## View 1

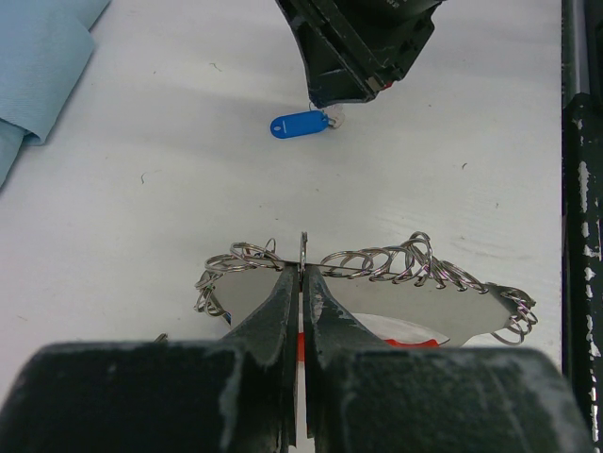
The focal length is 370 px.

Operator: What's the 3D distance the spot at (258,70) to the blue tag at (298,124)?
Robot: 85 mm
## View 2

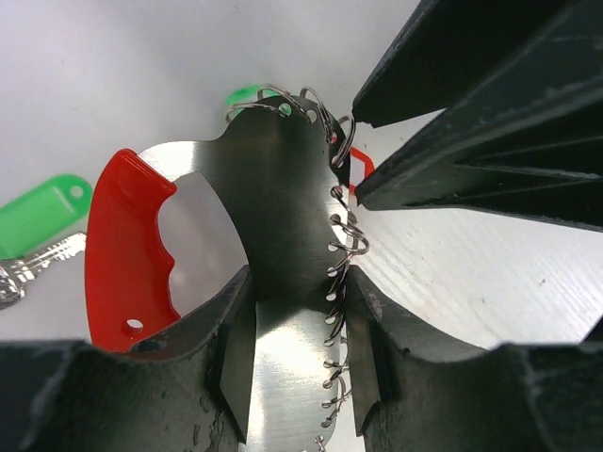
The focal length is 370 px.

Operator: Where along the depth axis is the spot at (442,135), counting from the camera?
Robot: 81 mm
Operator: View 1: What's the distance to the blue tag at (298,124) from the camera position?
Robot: 297 mm
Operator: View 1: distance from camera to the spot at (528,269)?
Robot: 239 mm
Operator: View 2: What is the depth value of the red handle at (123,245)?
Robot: 113 mm
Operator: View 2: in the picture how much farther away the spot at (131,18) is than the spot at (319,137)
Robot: 54 mm
